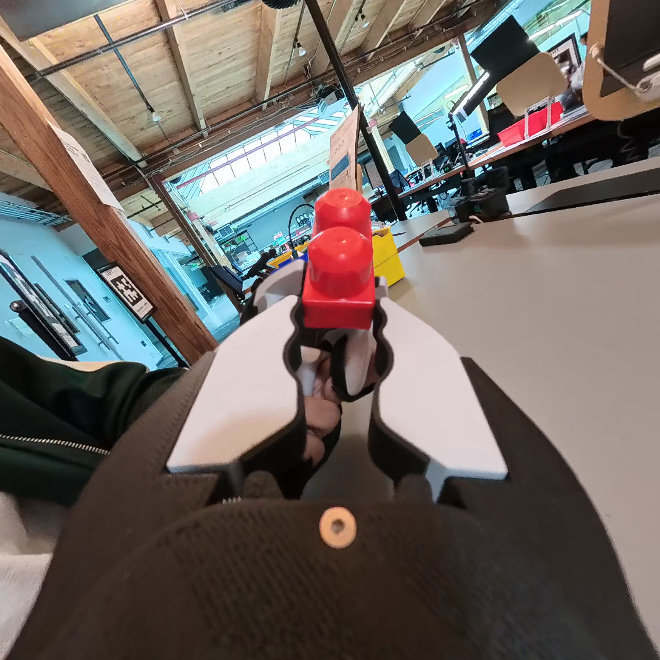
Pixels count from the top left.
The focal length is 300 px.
The depth of the red block located at column 337, row 292 is 12.7 centimetres.
As the crow flies, the surface at column 634, row 334 to the red block located at column 337, row 292 is 23.9 centimetres.
Of the two, the surface at column 244, row 11 and the surface at column 36, row 215, the one nearest the camera is the surface at column 244, row 11.
The distance separating the surface at column 407, row 431 and the surface at column 244, row 11 is roughly 513.7 centimetres.
